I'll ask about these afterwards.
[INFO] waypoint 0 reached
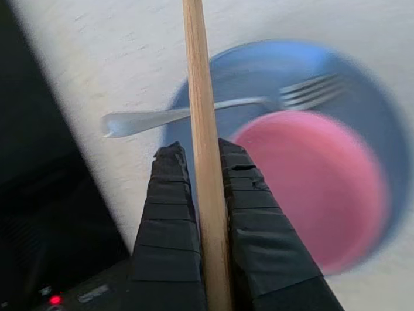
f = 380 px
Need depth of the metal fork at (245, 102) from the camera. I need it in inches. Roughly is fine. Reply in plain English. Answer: 13 in or so.
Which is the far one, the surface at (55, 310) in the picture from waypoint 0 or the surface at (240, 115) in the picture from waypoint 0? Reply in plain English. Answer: It's the surface at (240, 115) in the picture from waypoint 0.
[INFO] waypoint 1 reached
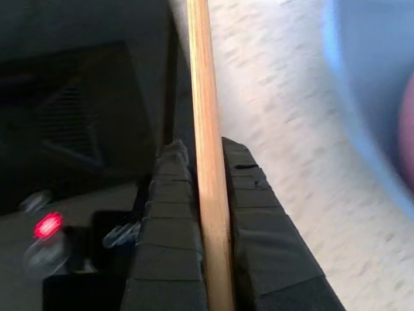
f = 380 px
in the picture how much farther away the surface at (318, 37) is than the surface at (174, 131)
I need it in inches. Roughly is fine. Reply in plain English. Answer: Looks like 1 in.
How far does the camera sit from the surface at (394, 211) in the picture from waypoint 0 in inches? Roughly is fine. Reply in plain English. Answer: Its depth is about 12 in.
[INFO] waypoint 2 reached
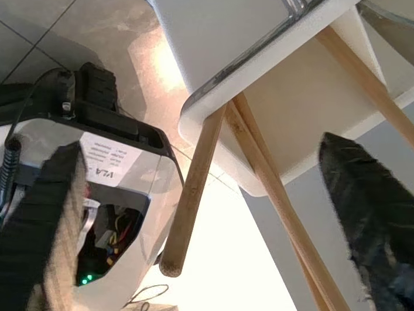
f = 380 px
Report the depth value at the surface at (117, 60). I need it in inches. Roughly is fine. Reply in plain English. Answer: The camera is 28 in from the surface at (117, 60).
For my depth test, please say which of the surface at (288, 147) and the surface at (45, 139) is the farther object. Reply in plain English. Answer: It's the surface at (45, 139).
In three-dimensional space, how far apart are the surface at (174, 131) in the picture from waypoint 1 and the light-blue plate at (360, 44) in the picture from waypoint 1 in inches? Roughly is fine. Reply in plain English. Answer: About 3 in, straight-line.
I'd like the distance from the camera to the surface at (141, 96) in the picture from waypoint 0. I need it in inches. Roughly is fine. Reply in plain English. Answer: Close to 14 in.
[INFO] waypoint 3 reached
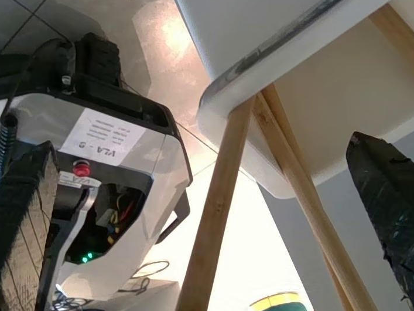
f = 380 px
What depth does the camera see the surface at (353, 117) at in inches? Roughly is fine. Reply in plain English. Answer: Roughly 7 in.
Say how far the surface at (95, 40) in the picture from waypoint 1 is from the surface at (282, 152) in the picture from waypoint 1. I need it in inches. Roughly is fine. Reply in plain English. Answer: I'd say 3 in.
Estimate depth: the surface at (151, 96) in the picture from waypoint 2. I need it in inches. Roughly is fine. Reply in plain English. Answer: Roughly 32 in from the viewpoint.
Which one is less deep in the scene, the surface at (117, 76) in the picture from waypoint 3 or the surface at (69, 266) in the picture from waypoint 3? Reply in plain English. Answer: Going with the surface at (117, 76) in the picture from waypoint 3.
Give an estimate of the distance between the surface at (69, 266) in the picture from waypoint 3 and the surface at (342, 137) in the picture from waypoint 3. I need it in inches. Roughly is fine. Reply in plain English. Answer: They're about 32 in apart.
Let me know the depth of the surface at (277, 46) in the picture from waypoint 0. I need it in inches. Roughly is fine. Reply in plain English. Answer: Somewhere near 13 in.
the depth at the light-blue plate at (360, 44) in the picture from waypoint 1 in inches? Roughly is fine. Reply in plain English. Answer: About 7 in.
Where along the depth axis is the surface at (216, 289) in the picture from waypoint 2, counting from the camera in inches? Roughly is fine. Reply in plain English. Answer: Estimated at 65 in.
